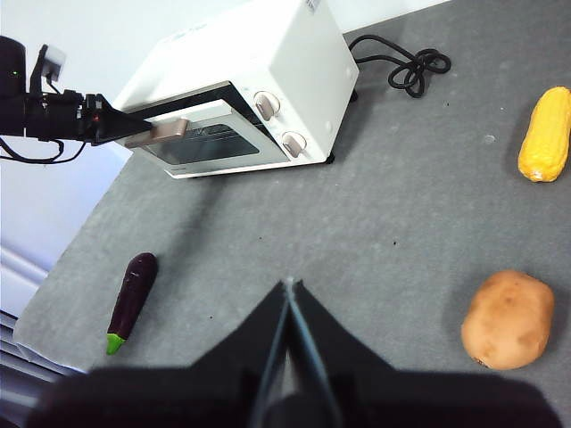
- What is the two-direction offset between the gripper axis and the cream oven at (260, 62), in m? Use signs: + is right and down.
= (-0.039, -0.065)
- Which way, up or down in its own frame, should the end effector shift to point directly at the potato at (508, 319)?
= down
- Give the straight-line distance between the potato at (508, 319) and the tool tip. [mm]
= 270
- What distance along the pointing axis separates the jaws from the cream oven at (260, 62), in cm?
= 41.0
